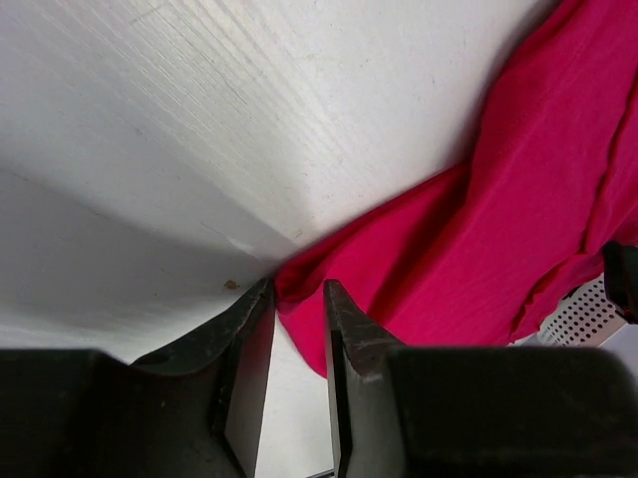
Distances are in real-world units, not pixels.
The estimated distance from the point at column 33, row 279 to the point at column 349, row 313 is 0.08 m.
The camera sees the point at column 83, row 326 at a depth of 0.11 m.
The estimated depth of the point at column 33, row 279 from the camera is 0.10 m.
The z-distance from the camera to the point at column 206, row 26 is 0.08 m.
The distance from the camera to the point at column 349, row 313 is 0.10 m.
Seen from the camera, the point at column 595, row 236 lies at a depth of 0.38 m.
